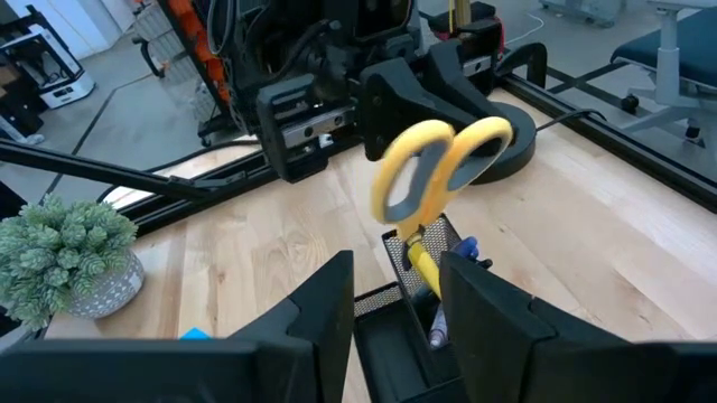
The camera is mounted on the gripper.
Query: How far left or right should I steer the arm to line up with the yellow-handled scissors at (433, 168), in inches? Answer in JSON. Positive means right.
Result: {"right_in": 0.9}
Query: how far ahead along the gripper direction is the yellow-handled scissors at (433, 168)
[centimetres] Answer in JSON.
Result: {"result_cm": 7.1}
